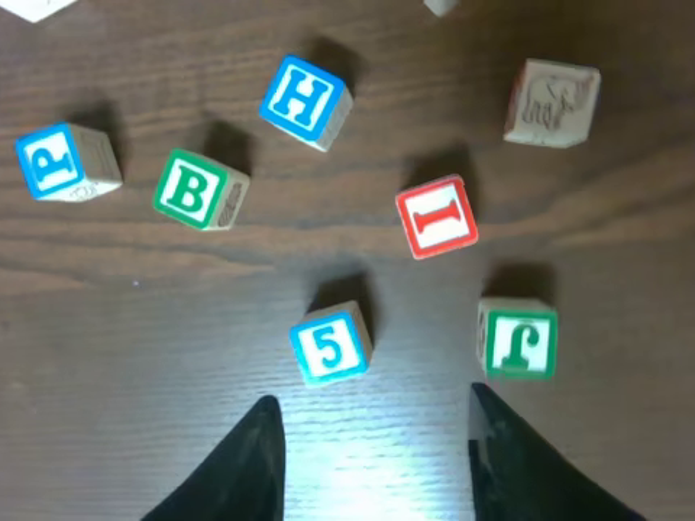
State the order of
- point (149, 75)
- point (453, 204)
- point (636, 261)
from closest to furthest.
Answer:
point (453, 204) → point (636, 261) → point (149, 75)

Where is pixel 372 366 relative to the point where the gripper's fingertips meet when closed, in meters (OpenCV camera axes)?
(0.011, 0.021, 0.149)

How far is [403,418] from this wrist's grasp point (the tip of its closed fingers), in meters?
0.159

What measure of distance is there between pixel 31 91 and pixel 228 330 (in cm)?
16.8

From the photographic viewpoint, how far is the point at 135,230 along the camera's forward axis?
25.6cm

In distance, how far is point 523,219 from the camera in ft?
0.747

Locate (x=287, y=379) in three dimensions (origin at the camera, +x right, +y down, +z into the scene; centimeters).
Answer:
(-3.2, 6.4, 25.1)

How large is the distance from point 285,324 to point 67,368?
130 millimetres

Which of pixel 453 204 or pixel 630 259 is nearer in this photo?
pixel 453 204

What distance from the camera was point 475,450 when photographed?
9.4 cm

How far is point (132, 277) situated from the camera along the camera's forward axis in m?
0.258

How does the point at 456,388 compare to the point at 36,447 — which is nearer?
the point at 456,388

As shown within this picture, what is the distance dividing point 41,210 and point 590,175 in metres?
0.289

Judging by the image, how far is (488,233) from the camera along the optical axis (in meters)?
0.231

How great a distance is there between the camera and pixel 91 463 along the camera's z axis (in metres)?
0.272

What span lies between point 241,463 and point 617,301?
214mm

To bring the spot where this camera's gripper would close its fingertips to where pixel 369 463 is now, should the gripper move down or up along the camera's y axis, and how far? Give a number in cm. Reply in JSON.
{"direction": "down", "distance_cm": 7.4}

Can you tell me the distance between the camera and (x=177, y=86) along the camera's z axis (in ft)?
0.805

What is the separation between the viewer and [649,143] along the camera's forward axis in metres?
0.217

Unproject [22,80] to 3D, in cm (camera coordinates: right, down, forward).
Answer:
(-17.6, -9.8, 25.7)

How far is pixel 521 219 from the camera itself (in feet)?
0.747

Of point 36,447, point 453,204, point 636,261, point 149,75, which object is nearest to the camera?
point 453,204

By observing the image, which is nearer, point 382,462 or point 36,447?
point 382,462

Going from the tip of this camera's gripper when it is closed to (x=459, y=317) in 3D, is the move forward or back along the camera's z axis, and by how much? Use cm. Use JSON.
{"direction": "forward", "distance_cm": 14.1}

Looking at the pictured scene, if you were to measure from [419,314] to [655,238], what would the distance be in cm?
11.9

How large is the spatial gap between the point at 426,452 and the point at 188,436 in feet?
0.427

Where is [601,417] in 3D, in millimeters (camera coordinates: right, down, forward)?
(128, 79, 231)
